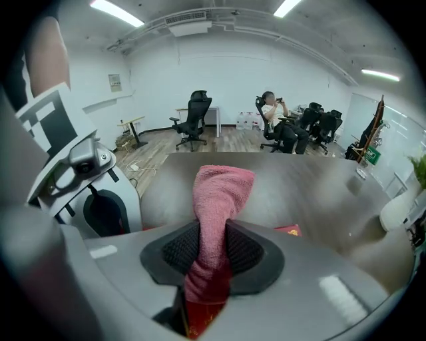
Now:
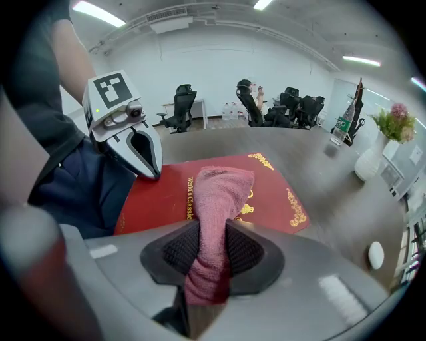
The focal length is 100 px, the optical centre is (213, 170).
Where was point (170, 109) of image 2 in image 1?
[183, 114]
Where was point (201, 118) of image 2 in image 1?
[214, 125]
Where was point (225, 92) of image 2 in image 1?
[242, 101]
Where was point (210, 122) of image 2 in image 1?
[223, 130]
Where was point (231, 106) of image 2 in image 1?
[246, 116]
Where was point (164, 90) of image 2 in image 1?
[179, 95]
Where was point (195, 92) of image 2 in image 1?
[210, 99]
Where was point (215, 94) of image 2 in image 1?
[231, 103]
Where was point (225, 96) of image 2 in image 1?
[241, 106]
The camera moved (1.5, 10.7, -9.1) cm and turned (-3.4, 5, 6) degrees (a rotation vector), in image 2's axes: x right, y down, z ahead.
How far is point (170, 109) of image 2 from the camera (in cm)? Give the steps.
Same point in image 1: (183, 114)
Lens distortion: too large to triangulate
Depth ≈ 202.7 cm
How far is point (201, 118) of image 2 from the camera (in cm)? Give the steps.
Same point in image 1: (214, 125)
Lens distortion: too large to triangulate
Depth ≈ 280.7 cm
